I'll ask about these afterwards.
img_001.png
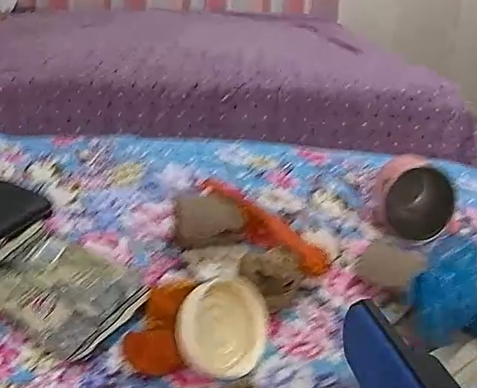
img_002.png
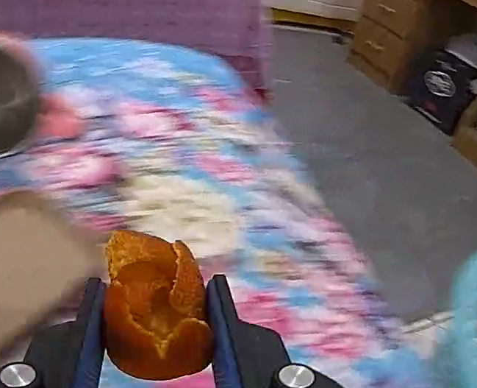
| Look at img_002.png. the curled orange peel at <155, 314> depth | 0.105 m |
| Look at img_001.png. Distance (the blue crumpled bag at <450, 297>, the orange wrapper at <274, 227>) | 0.152 m |
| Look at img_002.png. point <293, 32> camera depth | 2.544 m |
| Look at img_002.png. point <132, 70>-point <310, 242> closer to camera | point <310, 242> |
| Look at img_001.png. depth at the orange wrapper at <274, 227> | 0.365 m |
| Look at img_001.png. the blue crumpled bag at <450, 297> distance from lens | 0.271 m |
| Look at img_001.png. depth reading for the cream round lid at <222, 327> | 0.273 m |
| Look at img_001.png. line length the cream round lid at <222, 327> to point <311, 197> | 0.230 m |
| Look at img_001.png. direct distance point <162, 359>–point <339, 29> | 2.112 m |
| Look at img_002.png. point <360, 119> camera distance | 1.725 m |
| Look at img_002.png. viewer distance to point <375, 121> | 1.755 m |
